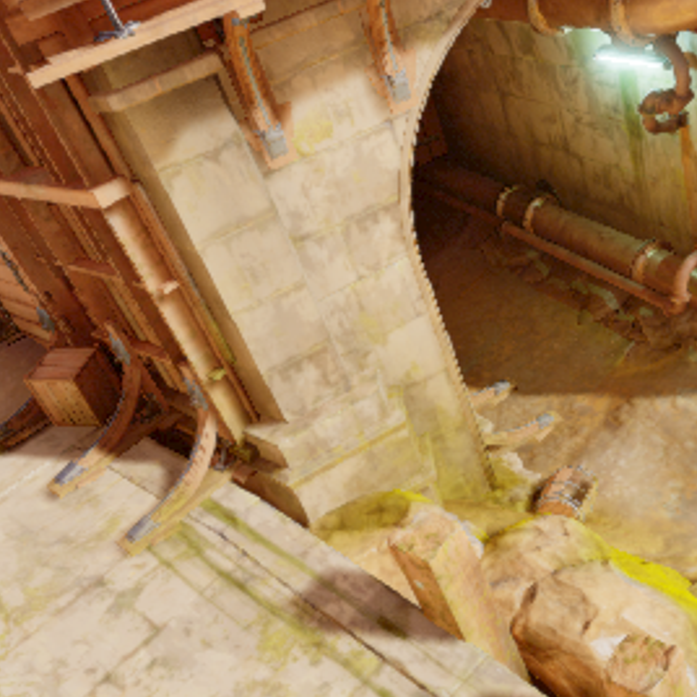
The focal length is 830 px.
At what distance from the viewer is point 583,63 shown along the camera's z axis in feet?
36.7

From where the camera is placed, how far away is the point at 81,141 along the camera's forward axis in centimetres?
672

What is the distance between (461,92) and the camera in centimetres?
1515

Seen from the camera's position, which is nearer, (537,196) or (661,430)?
(661,430)

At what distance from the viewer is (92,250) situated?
27.5ft

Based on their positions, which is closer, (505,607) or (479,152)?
(505,607)

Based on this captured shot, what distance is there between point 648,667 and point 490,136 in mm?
11775

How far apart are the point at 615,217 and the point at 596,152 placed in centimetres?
98

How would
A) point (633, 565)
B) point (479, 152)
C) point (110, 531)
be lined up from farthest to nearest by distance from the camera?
point (479, 152), point (110, 531), point (633, 565)

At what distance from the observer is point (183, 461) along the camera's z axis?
8397 mm

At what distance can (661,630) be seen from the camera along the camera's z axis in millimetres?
6384

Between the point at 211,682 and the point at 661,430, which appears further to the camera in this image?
the point at 661,430

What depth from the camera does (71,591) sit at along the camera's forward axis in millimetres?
7446

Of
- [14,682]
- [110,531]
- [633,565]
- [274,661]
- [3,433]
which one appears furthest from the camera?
[3,433]

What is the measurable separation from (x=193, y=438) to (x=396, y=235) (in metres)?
2.99

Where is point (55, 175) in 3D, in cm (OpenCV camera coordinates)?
(-224, -131, 729)

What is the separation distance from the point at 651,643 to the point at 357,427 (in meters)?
3.68

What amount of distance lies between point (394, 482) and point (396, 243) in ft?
7.36

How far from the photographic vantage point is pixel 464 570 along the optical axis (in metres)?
5.82

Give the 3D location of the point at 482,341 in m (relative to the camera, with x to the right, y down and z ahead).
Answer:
(2.12, -0.06, 12.68)

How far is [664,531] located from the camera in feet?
26.7

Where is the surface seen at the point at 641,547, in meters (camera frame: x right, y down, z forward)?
(3.04, 2.06, 8.07)

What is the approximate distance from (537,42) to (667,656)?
31.8 feet
